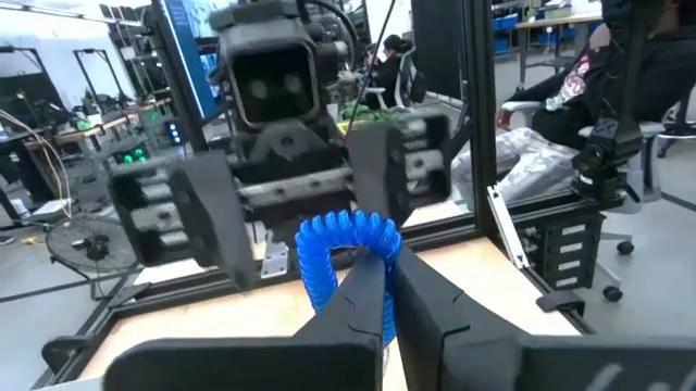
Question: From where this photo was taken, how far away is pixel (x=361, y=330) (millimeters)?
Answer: The depth is 59 mm.

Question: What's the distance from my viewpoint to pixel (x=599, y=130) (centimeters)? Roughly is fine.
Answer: 63 cm from the camera.

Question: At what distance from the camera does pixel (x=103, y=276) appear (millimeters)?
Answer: 2401 mm, roughly.

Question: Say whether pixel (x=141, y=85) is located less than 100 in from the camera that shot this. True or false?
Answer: false

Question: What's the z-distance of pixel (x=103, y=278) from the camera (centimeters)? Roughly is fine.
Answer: Close to 242 cm.

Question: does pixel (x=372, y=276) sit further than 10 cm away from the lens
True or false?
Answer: false

